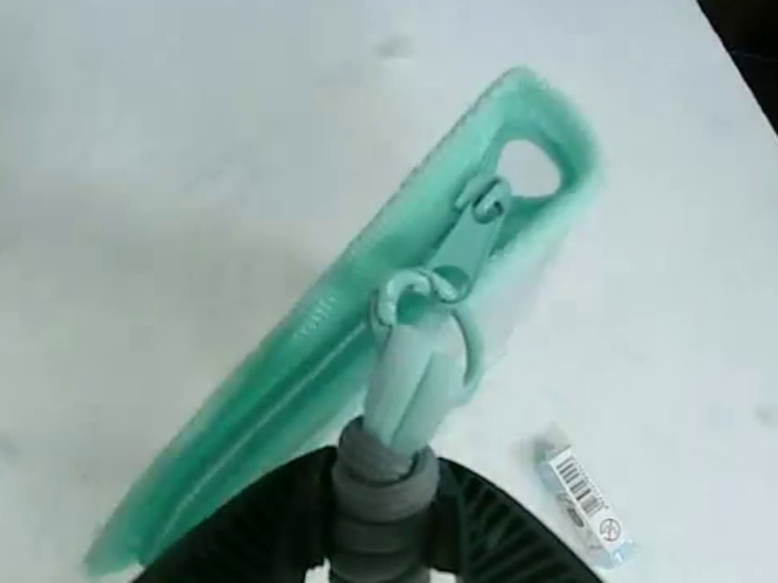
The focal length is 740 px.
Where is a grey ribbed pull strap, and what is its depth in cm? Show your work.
Position in the image: (382, 484)
Edge pixels: (334, 540), (422, 544)
Size in the image = √((422 − 334)² + (544 − 540)²) = 88 px
Real size ≈ 1.4 cm
Distance from the camera = focal length × real size / size in the image = 740 × 1.4 / 88 = 11.8 cm
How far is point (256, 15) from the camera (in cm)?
36.7
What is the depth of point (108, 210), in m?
0.329
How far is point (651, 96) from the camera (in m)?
0.412
